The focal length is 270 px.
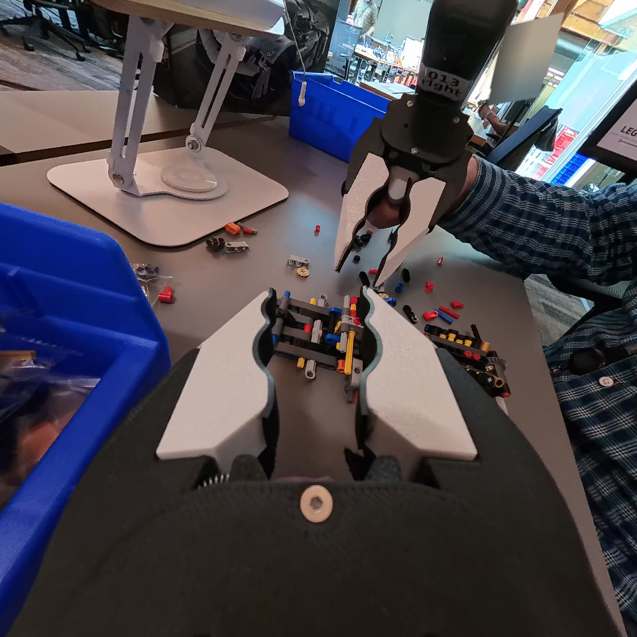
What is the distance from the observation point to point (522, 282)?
1.365ft

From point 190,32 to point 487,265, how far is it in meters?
0.611

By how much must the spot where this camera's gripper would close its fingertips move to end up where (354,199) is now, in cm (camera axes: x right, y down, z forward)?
(3.0, -8.6, 7.5)

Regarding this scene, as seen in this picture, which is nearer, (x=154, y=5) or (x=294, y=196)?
(x=154, y=5)

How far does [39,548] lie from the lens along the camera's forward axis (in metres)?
0.081

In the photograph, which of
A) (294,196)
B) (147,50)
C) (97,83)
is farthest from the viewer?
(97,83)

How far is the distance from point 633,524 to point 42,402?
0.432 metres

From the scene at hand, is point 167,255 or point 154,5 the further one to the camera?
point 167,255

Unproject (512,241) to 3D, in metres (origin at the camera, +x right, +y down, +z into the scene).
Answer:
(0.259, -0.103, 0.356)

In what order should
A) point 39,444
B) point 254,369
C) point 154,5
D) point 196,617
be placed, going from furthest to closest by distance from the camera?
1. point 154,5
2. point 39,444
3. point 254,369
4. point 196,617

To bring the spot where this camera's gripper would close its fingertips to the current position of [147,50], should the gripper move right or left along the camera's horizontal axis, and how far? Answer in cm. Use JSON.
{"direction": "left", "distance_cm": 12.0}

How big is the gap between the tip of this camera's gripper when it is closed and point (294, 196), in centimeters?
29.2

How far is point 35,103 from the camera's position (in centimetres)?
35.2

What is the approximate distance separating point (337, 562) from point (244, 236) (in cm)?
29.3

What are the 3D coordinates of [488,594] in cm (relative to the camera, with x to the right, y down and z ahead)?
(2.5, 4.1, 3.9)

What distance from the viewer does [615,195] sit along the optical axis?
0.342 metres

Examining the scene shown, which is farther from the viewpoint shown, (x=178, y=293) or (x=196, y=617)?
(x=178, y=293)

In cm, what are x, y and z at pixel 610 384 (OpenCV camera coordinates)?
(27.7, 6.3, 25.4)

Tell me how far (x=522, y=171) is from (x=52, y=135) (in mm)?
5367

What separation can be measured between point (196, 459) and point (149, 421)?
1.8 centimetres

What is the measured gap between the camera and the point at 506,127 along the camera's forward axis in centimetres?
222.5

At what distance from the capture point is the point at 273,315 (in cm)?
12.9

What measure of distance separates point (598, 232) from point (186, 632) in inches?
20.15

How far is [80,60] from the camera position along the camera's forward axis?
2.640 metres

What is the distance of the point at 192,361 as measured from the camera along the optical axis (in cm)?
8.6

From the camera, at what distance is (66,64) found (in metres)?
2.458

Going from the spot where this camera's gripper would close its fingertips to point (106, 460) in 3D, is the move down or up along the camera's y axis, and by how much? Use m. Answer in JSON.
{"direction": "down", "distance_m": 0.047}
